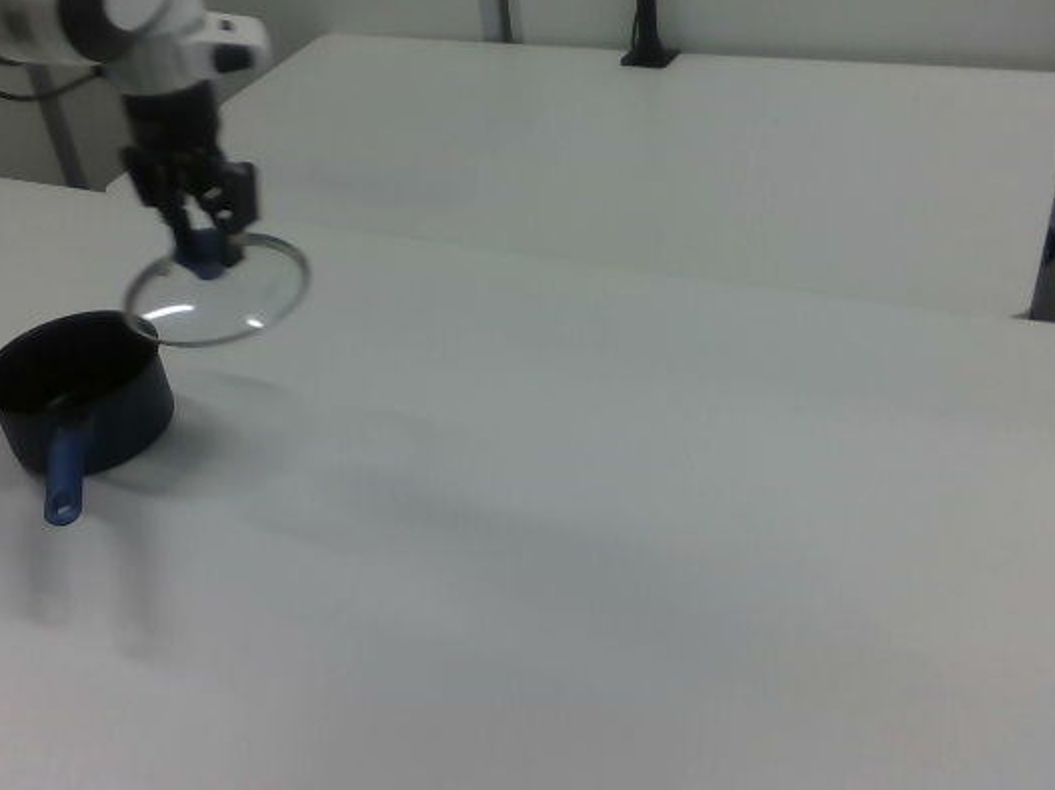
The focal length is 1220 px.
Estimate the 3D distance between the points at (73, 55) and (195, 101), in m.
0.146
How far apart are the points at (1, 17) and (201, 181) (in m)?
0.231
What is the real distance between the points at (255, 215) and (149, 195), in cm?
11.0
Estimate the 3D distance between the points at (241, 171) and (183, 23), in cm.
12.9
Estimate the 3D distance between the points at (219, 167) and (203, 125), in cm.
3.8
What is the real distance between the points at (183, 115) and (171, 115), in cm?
1.0
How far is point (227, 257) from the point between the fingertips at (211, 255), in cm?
3.7
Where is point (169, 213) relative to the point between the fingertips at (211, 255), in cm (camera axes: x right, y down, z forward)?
-3.3, -3.7, -1.9
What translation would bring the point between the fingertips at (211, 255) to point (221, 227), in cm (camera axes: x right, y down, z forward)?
2.0, -2.2, -5.3
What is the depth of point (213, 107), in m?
1.013
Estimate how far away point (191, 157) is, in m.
1.022
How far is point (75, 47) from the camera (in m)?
0.847
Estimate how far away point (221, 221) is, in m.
1.047
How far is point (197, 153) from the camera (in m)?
1.017
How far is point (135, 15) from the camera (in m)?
0.870
